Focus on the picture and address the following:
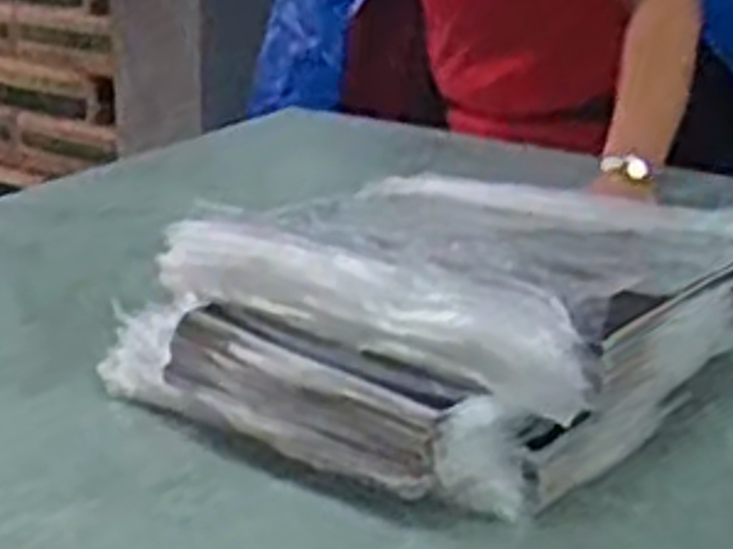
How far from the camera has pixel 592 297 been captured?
982mm

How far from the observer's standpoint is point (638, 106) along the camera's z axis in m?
1.786

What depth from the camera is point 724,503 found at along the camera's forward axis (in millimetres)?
1041

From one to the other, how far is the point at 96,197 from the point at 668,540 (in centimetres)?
91.9

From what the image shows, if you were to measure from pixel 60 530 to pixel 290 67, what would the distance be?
5.336ft

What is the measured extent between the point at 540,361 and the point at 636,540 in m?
0.136

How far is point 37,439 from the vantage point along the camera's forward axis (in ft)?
3.757

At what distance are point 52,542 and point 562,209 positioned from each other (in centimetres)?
53.0

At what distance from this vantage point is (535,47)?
77.13 inches

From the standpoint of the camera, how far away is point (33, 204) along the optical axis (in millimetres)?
1727

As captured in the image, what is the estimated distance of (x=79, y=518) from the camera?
3.311ft

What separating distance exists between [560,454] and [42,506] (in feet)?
1.200

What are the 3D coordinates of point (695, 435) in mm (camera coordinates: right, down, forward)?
(239, 118, 1109)

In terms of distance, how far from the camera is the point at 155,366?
1.151m

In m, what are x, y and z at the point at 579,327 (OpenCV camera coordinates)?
(0.138, 0.035, 0.984)

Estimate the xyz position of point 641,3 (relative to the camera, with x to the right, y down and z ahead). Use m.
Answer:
(0.318, -0.317, 1.758)

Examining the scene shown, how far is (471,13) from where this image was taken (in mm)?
2034
